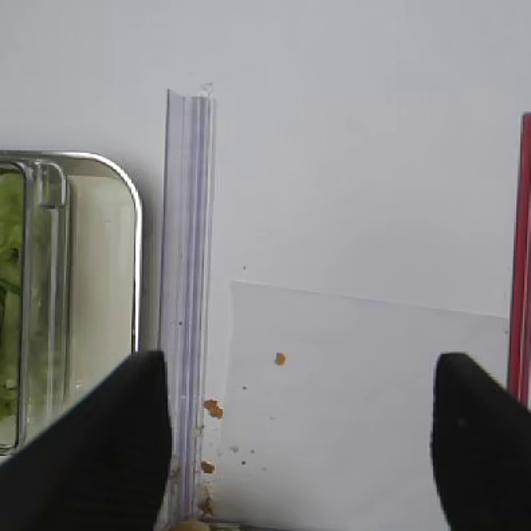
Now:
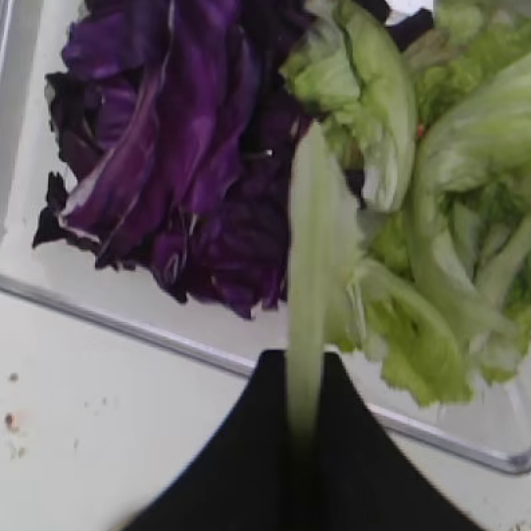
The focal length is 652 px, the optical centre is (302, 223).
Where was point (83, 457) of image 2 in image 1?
out of view
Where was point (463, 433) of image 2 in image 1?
hidden
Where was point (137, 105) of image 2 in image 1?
out of view
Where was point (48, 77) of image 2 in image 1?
out of view
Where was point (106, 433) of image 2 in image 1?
out of view
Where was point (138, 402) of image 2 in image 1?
out of view
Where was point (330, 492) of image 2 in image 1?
on the gripper
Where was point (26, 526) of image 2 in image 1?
out of view
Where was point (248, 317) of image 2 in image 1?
out of view
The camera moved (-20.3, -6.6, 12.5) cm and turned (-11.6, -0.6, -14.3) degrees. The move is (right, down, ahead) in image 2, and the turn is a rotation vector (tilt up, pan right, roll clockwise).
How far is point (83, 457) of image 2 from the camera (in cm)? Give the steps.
Same point in image 1: out of view, so can't triangulate
Depth ~ 27.3 cm
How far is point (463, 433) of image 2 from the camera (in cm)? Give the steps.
Same point in image 1: hidden, so can't triangulate
Depth ~ 24.4 cm
